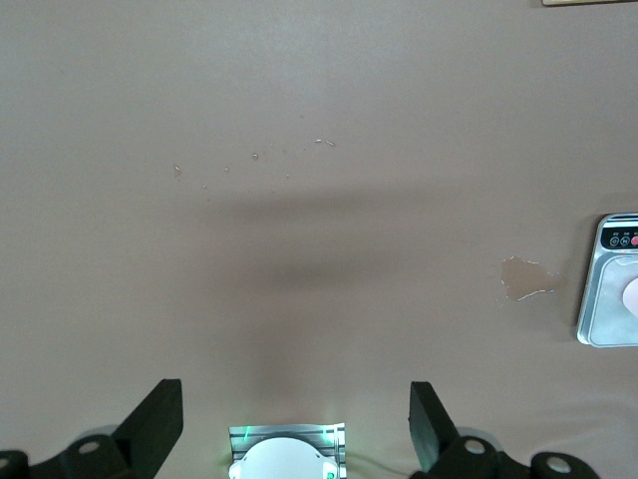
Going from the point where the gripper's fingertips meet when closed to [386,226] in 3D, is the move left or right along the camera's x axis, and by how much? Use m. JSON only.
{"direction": "right", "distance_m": 0.098}

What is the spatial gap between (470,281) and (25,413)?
0.740 meters

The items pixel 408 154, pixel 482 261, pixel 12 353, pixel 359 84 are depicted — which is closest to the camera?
pixel 359 84

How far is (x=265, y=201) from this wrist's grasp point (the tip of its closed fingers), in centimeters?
37.6

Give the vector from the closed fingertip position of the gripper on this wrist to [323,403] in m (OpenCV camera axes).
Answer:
(0.013, 0.200, 0.469)

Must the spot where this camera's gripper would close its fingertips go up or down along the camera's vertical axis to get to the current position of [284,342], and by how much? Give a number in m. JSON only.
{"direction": "down", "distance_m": 0.089}

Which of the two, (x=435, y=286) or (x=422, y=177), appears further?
(x=435, y=286)

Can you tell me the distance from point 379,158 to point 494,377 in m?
0.405

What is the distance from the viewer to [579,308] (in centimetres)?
57.9

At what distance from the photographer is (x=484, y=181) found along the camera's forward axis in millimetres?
511

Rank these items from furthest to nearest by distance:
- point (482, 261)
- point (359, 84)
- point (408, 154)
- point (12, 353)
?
point (12, 353) > point (482, 261) > point (408, 154) > point (359, 84)

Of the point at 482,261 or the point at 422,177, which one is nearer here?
the point at 422,177

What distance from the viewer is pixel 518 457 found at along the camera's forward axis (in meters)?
0.681

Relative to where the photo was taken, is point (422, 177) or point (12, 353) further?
point (12, 353)

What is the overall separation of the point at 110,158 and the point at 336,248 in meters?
0.318

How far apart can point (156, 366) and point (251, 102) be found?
0.426 metres

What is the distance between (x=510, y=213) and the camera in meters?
0.527

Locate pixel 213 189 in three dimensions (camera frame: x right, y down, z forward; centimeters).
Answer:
(-14.3, -7.2, 50.8)

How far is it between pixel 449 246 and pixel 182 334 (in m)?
0.413

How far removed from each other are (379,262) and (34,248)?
482 mm

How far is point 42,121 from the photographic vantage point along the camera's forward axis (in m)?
0.475

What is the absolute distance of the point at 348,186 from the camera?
20.09 inches

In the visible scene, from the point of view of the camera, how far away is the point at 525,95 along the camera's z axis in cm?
47.4

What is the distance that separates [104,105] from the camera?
0.470m

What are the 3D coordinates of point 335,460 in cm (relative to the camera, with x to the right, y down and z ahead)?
(2.3, 38.1, 67.5)

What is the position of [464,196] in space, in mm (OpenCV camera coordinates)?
(190, -64, 517)

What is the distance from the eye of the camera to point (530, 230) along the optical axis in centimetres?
53.5
